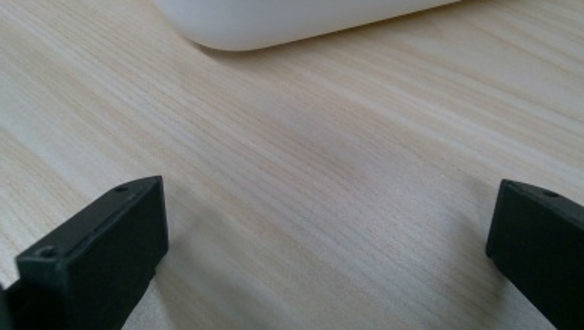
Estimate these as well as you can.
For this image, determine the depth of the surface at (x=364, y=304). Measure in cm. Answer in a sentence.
The depth at the surface at (x=364, y=304) is 9.2 centimeters.
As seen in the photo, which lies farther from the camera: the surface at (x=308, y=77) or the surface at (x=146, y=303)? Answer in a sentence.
Seen from the camera, of the surface at (x=308, y=77) and the surface at (x=146, y=303) the further one is the surface at (x=308, y=77).
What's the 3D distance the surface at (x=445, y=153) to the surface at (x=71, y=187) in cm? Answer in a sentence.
As the crow flies, the surface at (x=445, y=153) to the surface at (x=71, y=187) is 12.4 centimeters.
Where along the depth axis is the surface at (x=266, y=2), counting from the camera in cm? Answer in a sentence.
The distance between the camera and the surface at (x=266, y=2) comes out to 11.7 centimeters.
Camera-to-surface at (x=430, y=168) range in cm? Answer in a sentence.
The surface at (x=430, y=168) sits 11.0 centimeters from the camera.
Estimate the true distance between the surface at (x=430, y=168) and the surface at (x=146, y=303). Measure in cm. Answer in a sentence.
The direct distance between the surface at (x=430, y=168) and the surface at (x=146, y=303) works out to 9.6 centimeters.
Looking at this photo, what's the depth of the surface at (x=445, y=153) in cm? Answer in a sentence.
The surface at (x=445, y=153) appears at a camera distance of 11.2 centimeters.
